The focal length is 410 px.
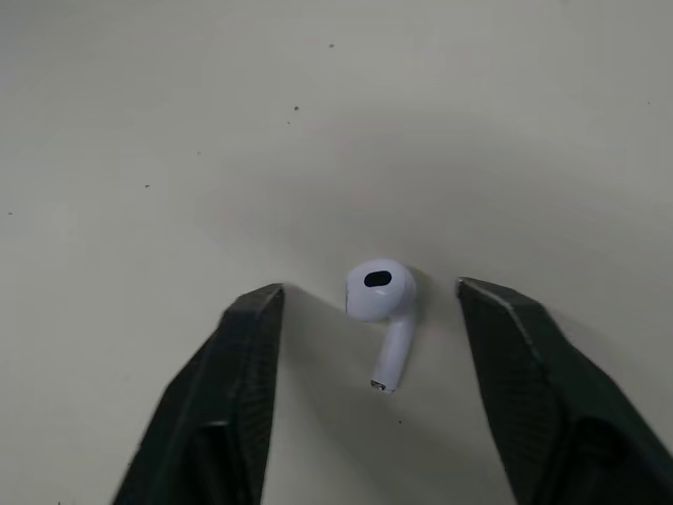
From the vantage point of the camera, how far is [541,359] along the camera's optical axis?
0.065 meters

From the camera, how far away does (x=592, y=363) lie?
0.067 meters

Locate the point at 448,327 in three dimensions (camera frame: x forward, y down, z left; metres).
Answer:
(0.105, 0.019, -0.029)

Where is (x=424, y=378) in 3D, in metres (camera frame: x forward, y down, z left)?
(0.103, 0.032, -0.022)

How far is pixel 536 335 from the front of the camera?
69 mm

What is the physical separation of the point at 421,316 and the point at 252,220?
0.177 ft

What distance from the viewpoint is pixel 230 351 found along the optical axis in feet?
0.229

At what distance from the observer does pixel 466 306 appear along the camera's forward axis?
10.1 cm

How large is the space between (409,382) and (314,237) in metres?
0.046

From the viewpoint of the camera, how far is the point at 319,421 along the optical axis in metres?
0.102

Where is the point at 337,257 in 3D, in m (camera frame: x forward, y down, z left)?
(0.112, 0.001, 0.000)

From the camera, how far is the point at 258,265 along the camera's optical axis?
0.373ft

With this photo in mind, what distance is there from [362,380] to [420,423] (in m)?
0.017

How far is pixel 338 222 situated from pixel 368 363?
0.039m

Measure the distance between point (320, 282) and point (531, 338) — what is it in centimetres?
5.7

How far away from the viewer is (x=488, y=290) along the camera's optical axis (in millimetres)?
90

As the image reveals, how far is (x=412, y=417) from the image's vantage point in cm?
10.0
